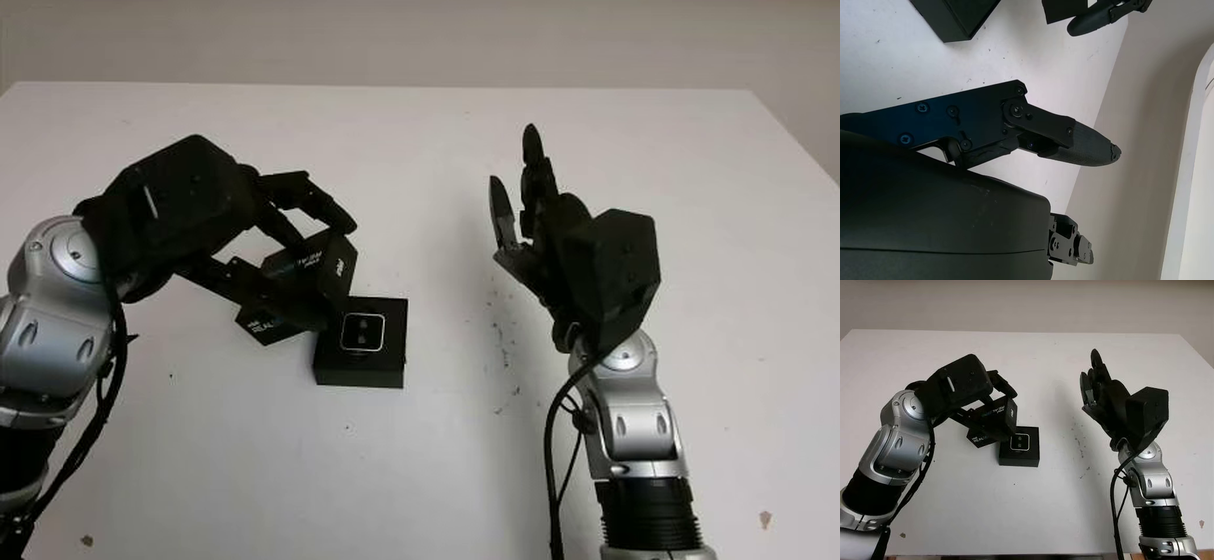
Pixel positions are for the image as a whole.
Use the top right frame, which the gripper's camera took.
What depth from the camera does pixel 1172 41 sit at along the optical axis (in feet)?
2.517

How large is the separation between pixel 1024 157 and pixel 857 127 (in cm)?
33.0

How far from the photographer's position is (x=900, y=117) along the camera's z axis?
2.68 inches

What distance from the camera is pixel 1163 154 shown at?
634mm

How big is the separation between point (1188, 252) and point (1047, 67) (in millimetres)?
569

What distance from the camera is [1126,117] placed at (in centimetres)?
71.2

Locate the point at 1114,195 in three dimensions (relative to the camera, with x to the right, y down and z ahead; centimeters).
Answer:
(22.7, 15.0, 62.9)

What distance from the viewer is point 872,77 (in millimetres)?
187

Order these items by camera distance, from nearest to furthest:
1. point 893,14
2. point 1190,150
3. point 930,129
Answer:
point 930,129
point 893,14
point 1190,150

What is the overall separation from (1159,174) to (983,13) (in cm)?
60.1

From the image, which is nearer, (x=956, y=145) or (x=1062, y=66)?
(x=956, y=145)

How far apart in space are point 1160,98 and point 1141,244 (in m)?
0.428

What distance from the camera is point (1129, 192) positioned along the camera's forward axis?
2.036 feet

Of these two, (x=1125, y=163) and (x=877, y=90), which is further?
(x=1125, y=163)

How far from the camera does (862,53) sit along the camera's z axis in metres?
0.178

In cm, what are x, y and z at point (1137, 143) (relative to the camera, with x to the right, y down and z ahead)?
(30.7, 0.8, 67.0)

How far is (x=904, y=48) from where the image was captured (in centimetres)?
20.2

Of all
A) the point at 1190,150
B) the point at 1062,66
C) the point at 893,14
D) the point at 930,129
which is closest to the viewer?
the point at 930,129

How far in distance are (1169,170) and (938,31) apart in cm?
63.5

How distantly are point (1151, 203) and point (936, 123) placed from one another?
64.4 cm

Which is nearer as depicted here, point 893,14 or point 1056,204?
point 893,14

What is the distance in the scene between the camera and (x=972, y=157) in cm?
8.2

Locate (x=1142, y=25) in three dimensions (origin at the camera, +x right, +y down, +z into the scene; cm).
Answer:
(40.2, -41.9, 82.6)
